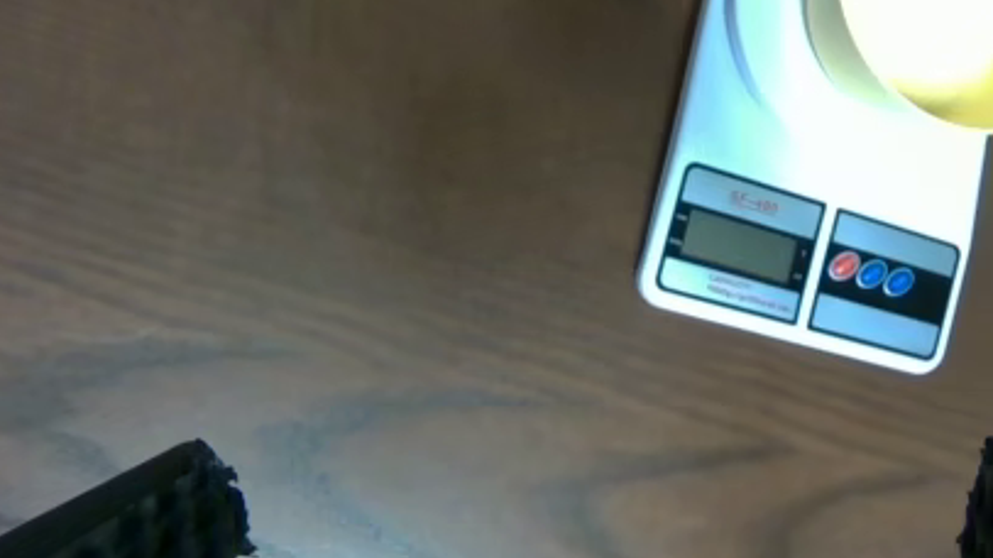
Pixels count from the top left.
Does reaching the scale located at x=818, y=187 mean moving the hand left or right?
right
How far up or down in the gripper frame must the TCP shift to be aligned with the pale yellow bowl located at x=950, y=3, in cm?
up 0.4 cm
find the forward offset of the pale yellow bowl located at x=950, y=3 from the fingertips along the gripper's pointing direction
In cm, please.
29.1 cm
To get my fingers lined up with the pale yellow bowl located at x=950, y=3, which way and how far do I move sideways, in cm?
right 15.2 cm
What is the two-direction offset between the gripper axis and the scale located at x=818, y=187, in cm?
right 9.1 cm / down 6.8 cm
